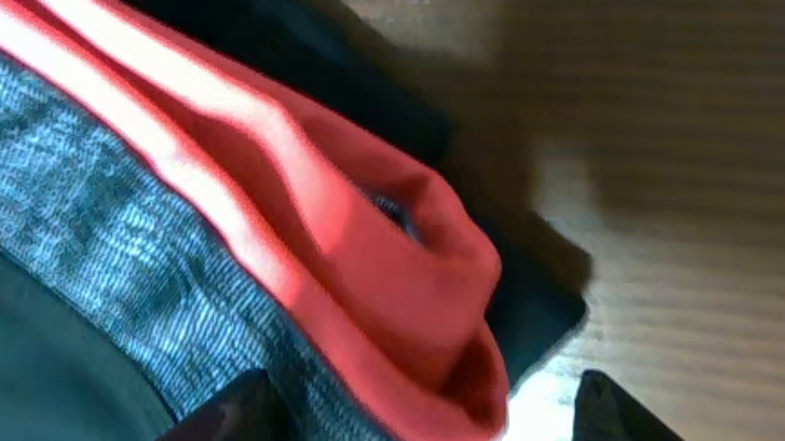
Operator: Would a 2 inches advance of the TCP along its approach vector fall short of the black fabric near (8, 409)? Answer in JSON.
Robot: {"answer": false}
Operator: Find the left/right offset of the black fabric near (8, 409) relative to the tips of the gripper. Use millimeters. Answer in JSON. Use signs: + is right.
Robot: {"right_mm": -90}
